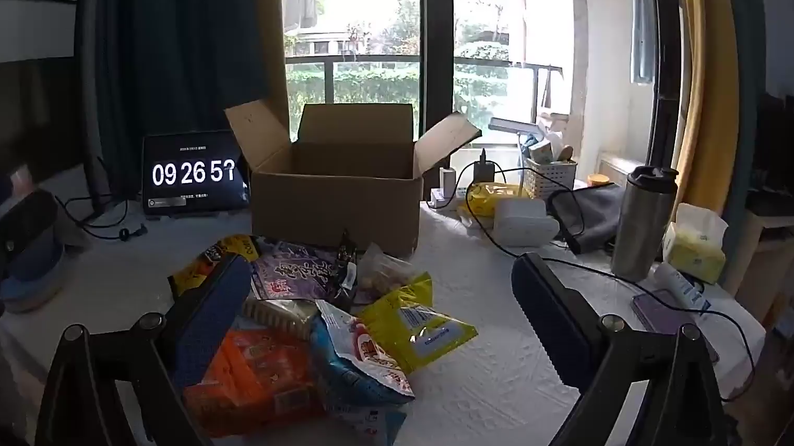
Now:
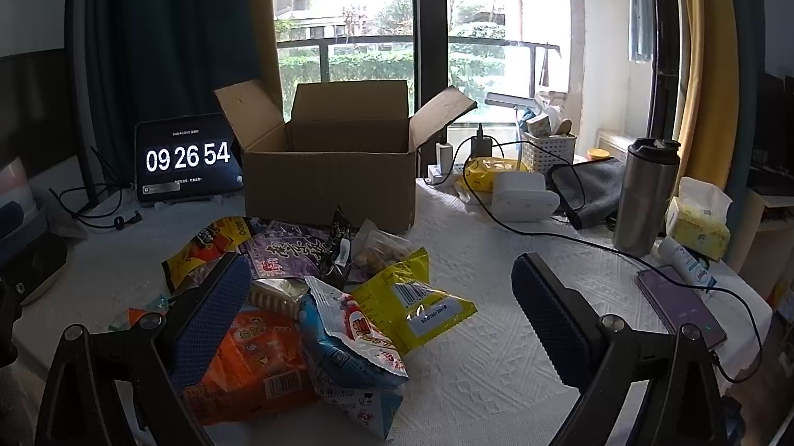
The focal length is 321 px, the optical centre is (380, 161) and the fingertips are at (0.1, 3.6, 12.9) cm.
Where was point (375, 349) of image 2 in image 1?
[382, 370]
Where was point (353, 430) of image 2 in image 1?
[358, 444]
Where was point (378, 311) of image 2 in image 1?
[383, 332]
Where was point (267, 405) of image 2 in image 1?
[276, 419]
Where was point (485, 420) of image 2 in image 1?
[483, 436]
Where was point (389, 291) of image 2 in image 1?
[394, 314]
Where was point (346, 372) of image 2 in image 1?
[355, 391]
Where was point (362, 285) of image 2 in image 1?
[368, 307]
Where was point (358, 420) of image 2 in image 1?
[364, 435]
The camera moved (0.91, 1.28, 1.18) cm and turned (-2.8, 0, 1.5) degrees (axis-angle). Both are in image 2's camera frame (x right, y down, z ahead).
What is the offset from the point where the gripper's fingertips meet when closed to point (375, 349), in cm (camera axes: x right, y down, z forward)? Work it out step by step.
Same point in image 1: (382, 370)
Lens distortion: too large to triangulate
Depth by eye ≈ 18.8 cm
Right of the camera ≈ -0.3 cm
Down from the camera ≈ 12.6 cm
Offset = (right, down, depth) - fingertips = (-0.3, 12.6, 18.8) - (0.1, 3.6, 12.9) = (-0.4, 9.0, 5.9) cm
Between the fingers? no
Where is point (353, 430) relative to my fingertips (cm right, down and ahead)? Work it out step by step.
Same point in image 1: (358, 444)
Lens distortion: too large to triangulate
Depth by eye ≈ 19.0 cm
Right of the camera ≈ -2.2 cm
Down from the camera ≈ 21.8 cm
Offset = (right, down, depth) - fingertips = (-2.2, 21.8, 19.0) - (0.1, 3.6, 12.9) = (-2.3, 18.2, 6.1) cm
Between the fingers? no
